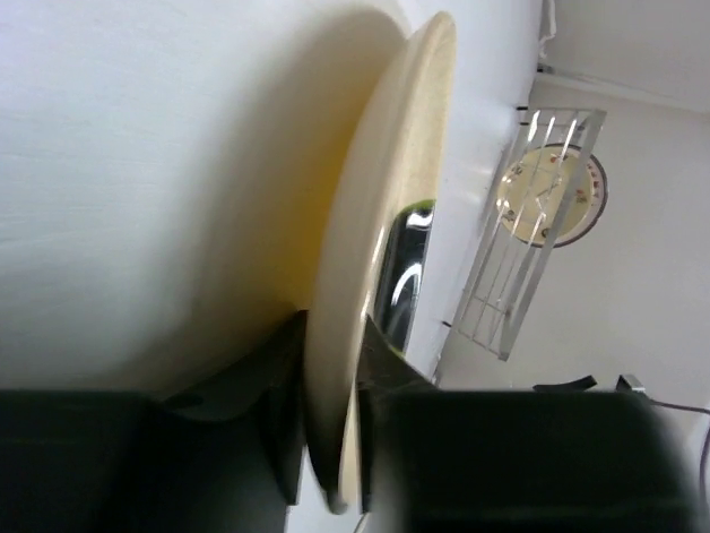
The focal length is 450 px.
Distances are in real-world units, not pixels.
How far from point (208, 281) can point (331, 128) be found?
5.9 centimetres

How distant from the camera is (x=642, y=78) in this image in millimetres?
827

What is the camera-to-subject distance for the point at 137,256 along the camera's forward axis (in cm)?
7.3

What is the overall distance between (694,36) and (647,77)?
0.207 metres

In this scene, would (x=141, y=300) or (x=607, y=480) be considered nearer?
(x=607, y=480)

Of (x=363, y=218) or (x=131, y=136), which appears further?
(x=363, y=218)

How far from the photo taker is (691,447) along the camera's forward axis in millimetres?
934

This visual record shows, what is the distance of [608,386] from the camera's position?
40.08 inches

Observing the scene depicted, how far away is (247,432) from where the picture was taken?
6.5cm

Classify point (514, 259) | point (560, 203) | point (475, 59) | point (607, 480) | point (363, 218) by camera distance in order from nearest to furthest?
point (607, 480)
point (363, 218)
point (475, 59)
point (560, 203)
point (514, 259)

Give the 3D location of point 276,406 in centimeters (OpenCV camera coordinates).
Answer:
(-1.5, 2.7, 8.6)

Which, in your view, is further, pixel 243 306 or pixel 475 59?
pixel 475 59

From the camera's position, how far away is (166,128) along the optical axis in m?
0.068

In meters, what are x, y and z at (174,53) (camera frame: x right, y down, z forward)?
(-0.027, -0.031, 0.065)

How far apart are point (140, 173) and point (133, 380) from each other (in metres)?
0.040

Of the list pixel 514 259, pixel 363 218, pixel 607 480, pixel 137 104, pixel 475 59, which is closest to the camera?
pixel 607 480

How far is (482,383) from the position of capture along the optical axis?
1144 mm

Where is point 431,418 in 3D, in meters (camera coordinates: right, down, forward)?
(0.006, 0.011, 0.033)

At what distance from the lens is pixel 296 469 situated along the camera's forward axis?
0.117 m

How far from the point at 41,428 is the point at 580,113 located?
2.382 ft

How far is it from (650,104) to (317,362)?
106.0 cm

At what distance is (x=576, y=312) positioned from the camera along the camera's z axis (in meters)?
1.025

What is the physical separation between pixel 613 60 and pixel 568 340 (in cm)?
59.5
